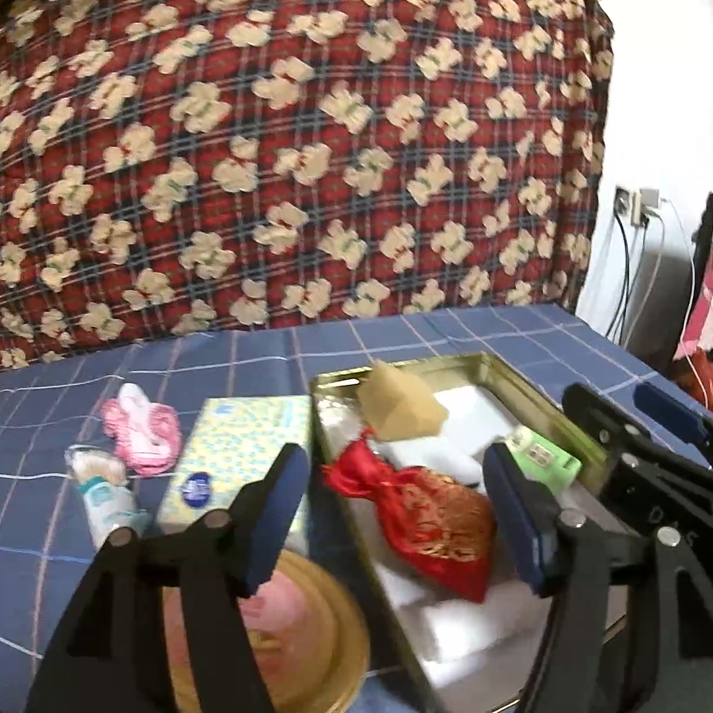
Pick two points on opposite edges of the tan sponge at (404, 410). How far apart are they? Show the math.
Actual size ≈ 8.0 cm
Endpoints: (358, 387), (441, 430)
Size in the image = √((441 - 358)² + (430 - 387)²) = 93 px
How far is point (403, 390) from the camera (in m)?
0.273
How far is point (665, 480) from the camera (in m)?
0.090
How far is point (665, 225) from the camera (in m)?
0.656
